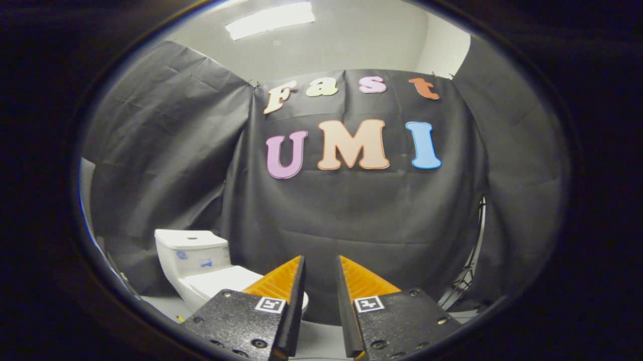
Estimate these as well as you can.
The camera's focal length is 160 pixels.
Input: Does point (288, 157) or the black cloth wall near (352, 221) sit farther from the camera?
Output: point (288, 157)
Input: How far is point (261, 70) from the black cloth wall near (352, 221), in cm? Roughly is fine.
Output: 170cm
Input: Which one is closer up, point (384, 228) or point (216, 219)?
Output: point (384, 228)
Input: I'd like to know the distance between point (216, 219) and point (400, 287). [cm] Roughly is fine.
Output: 106cm
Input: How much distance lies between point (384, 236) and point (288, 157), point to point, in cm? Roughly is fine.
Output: 64cm
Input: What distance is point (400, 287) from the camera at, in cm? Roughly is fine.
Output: 55cm
